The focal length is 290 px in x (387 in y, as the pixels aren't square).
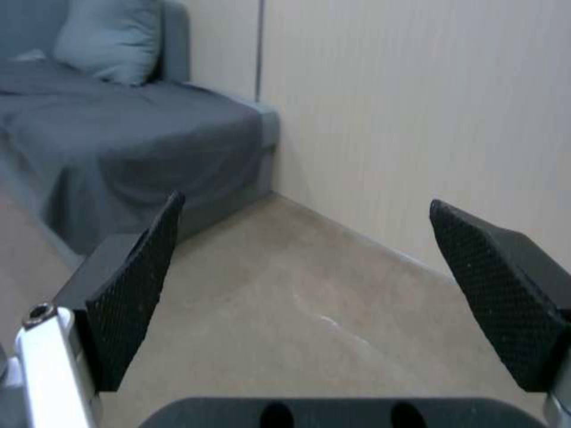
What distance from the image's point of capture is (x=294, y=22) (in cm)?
111.7

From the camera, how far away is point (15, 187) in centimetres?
90.9

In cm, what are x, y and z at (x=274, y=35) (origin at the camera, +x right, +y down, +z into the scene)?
(-5.2, -54.6, 117.2)

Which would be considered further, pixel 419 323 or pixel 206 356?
pixel 419 323

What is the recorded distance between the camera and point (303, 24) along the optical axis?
1099 mm

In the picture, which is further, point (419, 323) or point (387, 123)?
point (387, 123)

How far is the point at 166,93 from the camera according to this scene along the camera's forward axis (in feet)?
3.919

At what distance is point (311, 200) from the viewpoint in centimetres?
125.3

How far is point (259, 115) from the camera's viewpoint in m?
1.131

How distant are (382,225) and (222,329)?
0.675m

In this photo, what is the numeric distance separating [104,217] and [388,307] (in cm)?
78.1

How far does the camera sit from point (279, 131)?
1.260 meters

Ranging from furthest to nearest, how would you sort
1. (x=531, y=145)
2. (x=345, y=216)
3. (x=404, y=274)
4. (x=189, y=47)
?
(x=189, y=47), (x=345, y=216), (x=404, y=274), (x=531, y=145)

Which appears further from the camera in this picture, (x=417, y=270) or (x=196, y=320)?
(x=417, y=270)

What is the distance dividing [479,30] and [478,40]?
19 mm

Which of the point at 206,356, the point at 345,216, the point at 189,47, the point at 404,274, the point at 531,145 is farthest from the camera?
the point at 189,47

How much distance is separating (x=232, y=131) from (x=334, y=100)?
0.399 m

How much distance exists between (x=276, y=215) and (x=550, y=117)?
890 mm

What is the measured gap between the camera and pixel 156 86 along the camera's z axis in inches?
50.27

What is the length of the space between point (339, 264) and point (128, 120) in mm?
741

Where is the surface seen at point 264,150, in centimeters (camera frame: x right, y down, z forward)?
(-9.6, -20.8, 124.3)

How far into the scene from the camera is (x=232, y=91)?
52.88 inches

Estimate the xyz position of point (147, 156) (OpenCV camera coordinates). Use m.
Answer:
(-0.358, -0.115, 0.742)
